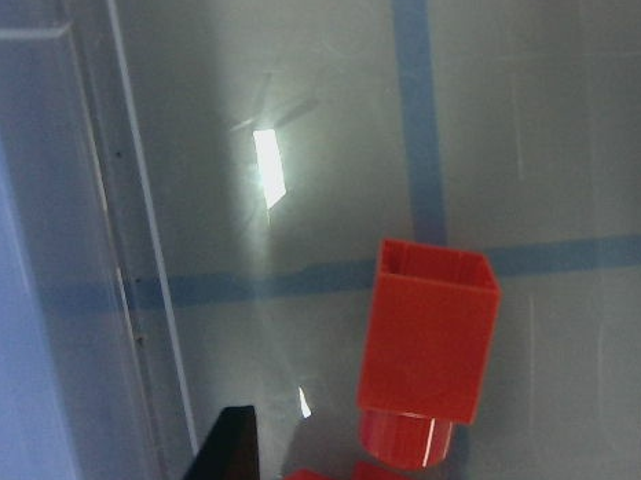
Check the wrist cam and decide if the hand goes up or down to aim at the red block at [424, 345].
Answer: up
